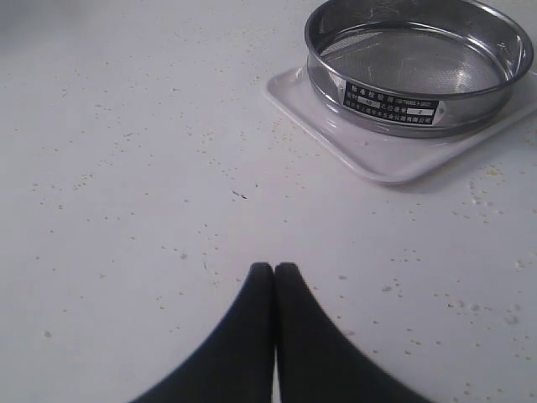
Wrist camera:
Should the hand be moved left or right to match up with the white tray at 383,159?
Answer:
Right
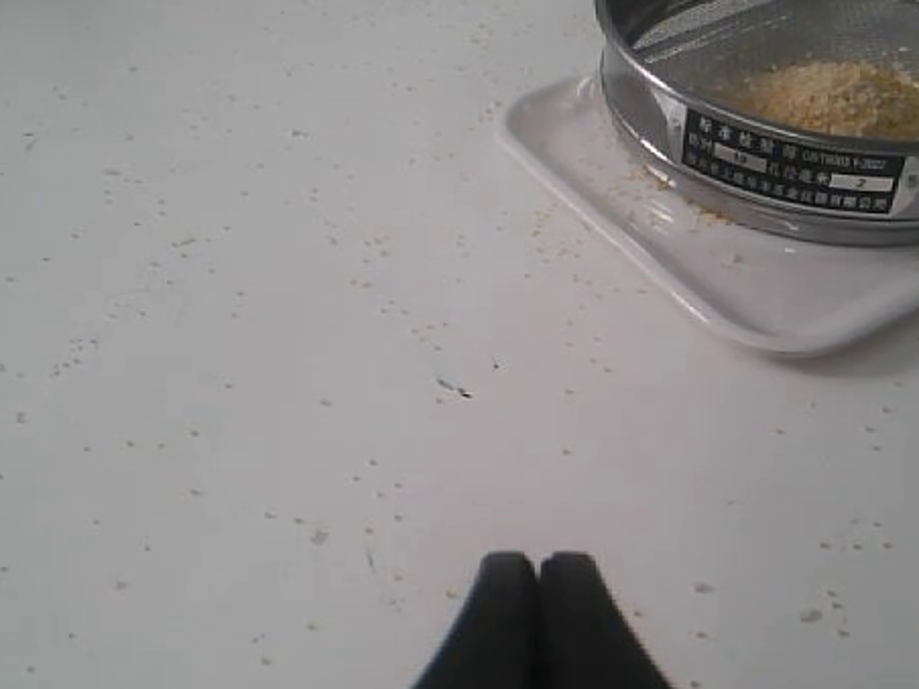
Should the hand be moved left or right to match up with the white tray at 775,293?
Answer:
Right
